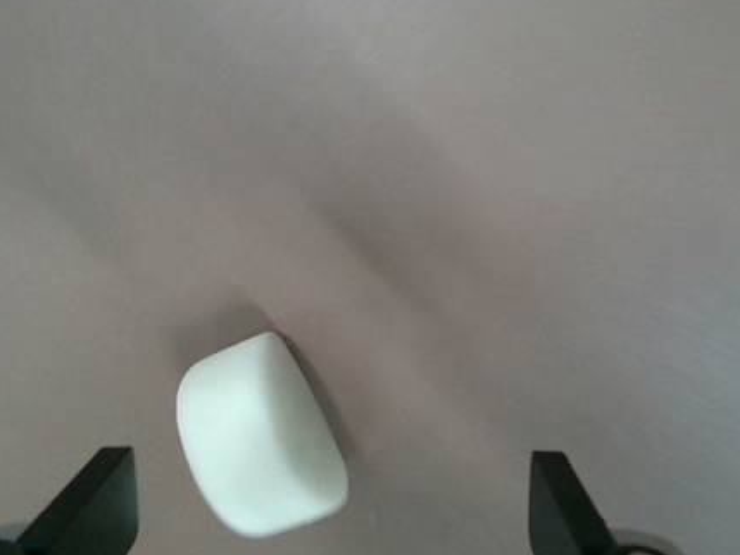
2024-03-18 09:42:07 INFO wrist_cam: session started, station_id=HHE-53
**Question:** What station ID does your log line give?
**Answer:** HHE-53

**Question:** What's the z-distance of pixel [435, 345] from the camera? Measure in inches. Tell me briefly.
**Answer:** Roughly 8.7 inches from the viewpoint.

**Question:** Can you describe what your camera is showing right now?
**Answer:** A smooth white block with rounded edges lies on a plain greyish surface, with the dark tips of my gripper showing at the bottom.

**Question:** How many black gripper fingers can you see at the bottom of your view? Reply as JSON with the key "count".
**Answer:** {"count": 2}

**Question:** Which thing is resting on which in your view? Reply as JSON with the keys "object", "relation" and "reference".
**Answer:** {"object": "white rounded block", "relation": "on", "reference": "grey surface"}

